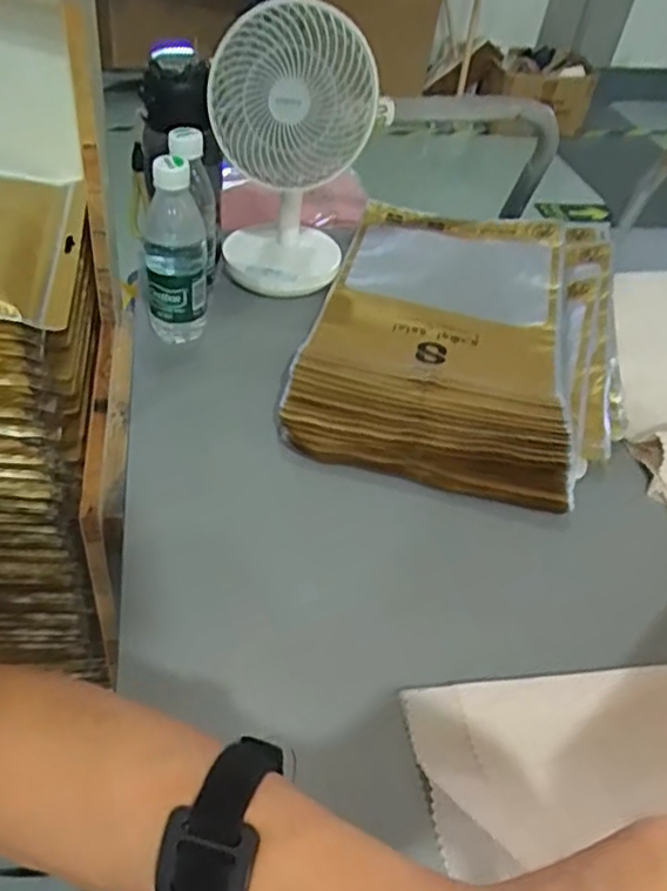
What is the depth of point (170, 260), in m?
0.663
